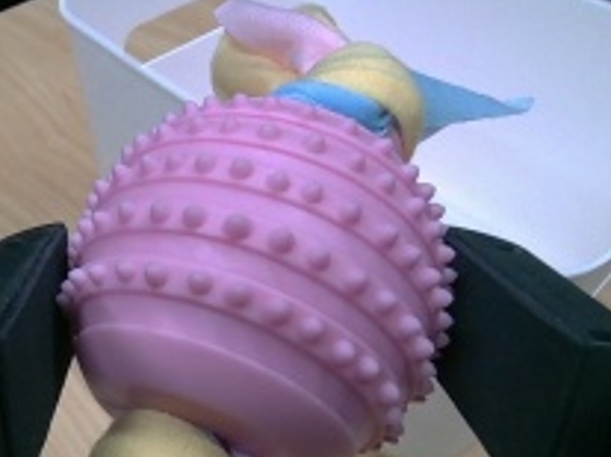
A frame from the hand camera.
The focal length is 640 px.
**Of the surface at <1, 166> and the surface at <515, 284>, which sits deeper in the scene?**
the surface at <1, 166>

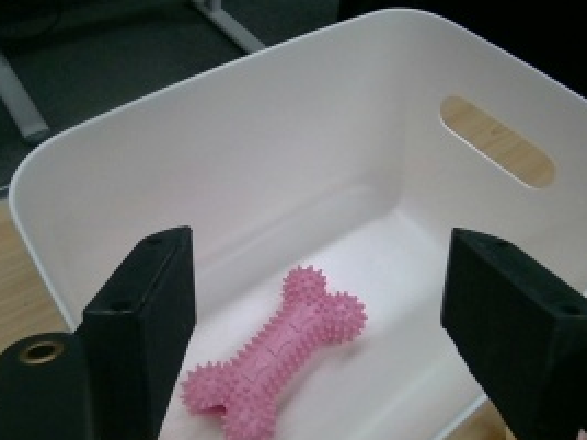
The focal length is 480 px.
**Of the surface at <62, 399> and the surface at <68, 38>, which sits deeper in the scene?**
the surface at <68, 38>

